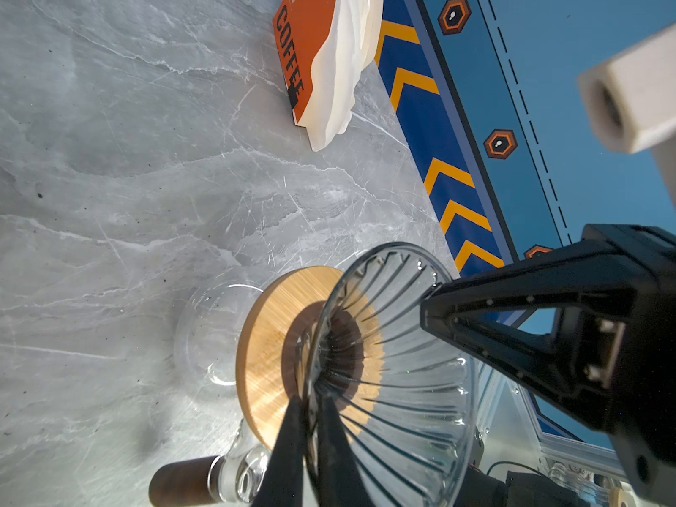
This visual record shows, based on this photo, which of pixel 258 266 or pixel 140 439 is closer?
pixel 140 439

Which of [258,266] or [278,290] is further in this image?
[258,266]

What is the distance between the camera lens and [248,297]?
0.265 m

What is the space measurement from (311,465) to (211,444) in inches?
7.71

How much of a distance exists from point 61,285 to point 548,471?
90.8cm

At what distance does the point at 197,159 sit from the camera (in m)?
0.249

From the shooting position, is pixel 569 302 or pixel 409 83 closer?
pixel 569 302

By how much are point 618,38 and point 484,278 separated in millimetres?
430

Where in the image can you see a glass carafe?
(214,334)

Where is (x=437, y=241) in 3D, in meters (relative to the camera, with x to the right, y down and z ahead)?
(0.171, -0.020, 0.516)

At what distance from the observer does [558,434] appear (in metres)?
0.670

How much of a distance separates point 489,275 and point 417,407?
0.072 m

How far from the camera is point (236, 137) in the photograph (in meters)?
0.280

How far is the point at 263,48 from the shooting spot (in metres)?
0.320

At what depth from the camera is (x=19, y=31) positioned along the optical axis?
17.6 centimetres

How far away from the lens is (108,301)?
0.191 meters

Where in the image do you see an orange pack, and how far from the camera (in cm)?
(293, 57), 31.3 cm

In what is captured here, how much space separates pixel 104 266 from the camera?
192 millimetres

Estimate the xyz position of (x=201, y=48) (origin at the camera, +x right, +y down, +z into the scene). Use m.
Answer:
(-0.136, -0.190, 0.267)
